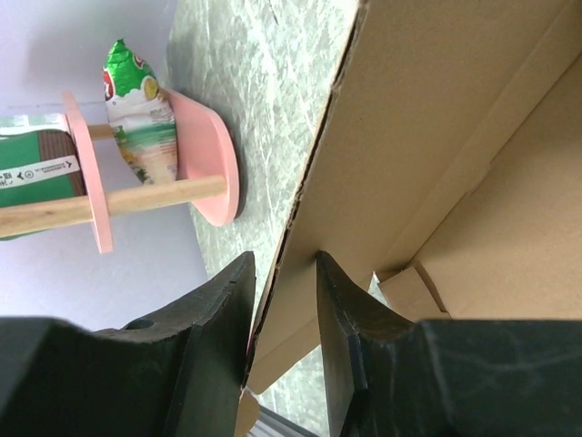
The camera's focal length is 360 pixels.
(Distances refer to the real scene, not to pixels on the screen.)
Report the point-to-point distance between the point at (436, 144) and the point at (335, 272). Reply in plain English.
Looks like 7.6 centimeters.

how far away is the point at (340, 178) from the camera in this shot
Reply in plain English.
The depth is 12.4 centimeters.

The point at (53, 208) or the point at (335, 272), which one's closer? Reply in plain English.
The point at (335, 272) sits closer.

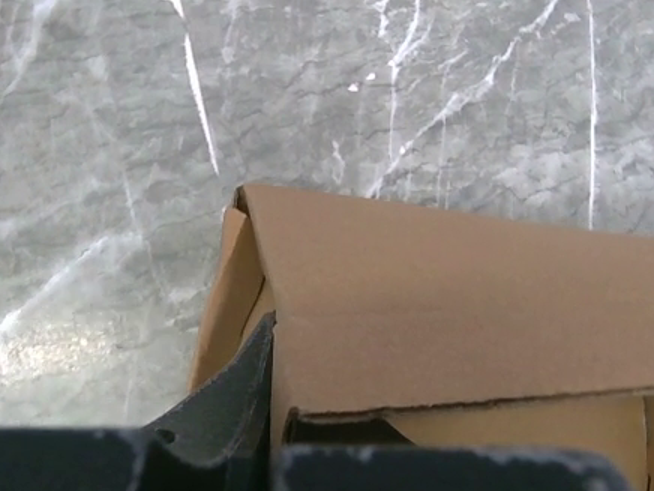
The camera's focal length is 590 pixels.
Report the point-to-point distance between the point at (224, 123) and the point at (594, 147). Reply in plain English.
Looks like 18.2 centimeters.

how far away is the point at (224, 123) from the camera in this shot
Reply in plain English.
The depth is 24.7 centimeters.

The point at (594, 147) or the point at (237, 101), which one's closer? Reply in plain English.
The point at (237, 101) sits closer.

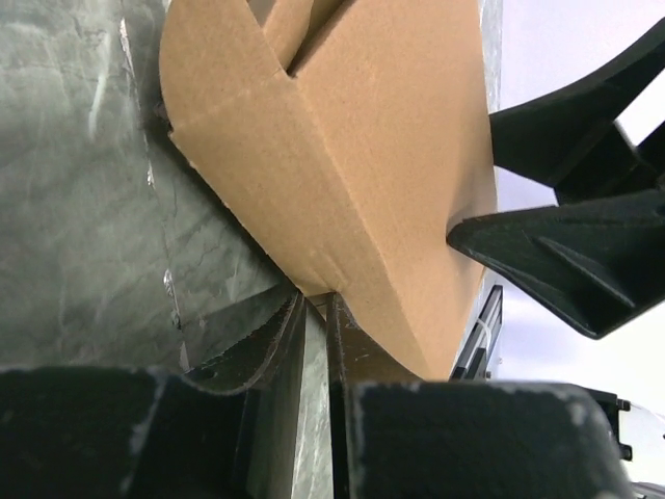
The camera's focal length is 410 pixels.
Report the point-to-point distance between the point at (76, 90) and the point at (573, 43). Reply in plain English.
Looks like 66.5 centimeters.

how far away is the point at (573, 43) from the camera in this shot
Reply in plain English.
The depth is 55.9 centimeters.

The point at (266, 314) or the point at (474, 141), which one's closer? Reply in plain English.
The point at (266, 314) sits closer.

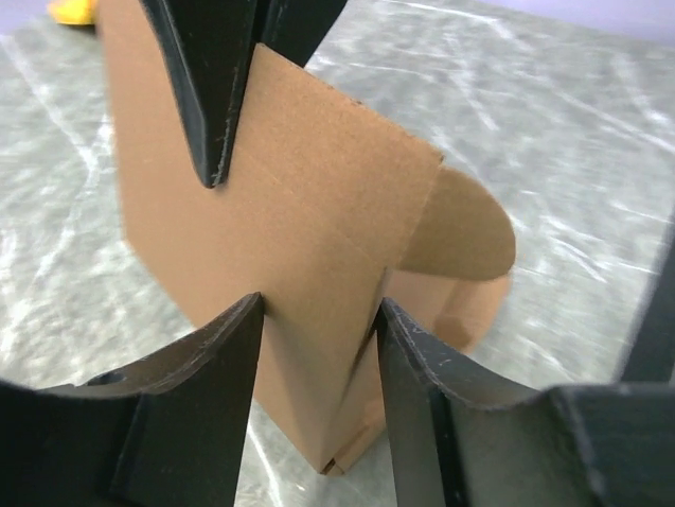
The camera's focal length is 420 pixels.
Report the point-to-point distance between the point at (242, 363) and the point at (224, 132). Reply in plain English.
Looks like 6.6 centimeters.

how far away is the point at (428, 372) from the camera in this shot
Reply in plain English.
The depth is 8.1 centimeters.

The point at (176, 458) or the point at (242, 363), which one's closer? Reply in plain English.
The point at (176, 458) sits closer.

